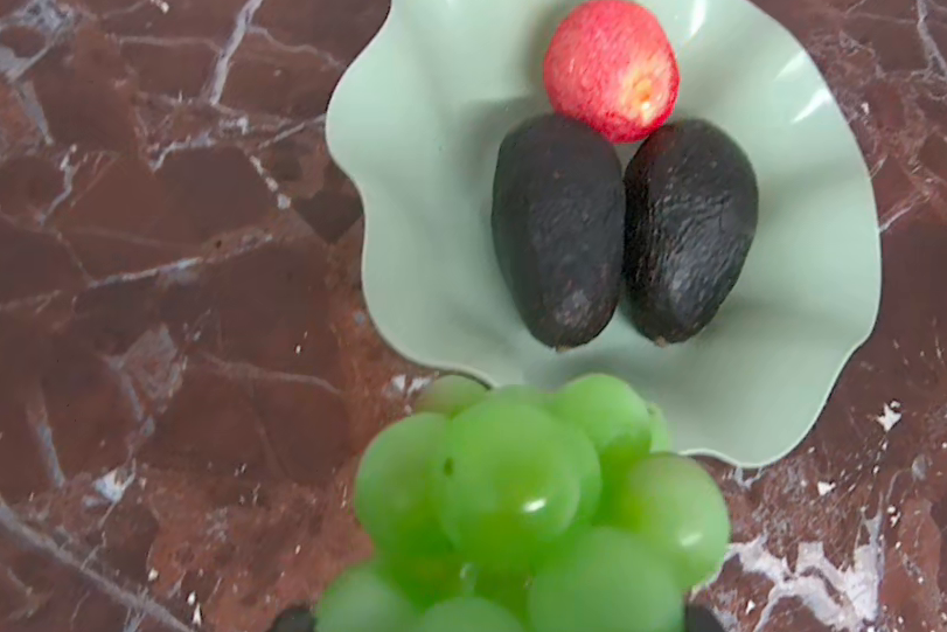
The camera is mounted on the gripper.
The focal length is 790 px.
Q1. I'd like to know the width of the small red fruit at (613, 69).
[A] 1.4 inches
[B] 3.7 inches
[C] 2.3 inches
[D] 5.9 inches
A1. [C]

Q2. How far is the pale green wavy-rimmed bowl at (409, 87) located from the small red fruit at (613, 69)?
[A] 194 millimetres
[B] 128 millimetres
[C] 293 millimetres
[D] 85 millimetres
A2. [D]

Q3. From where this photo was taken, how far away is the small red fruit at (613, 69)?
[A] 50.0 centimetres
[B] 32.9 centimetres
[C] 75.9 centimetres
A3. [B]

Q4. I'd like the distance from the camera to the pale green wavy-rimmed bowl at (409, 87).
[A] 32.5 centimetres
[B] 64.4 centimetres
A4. [A]

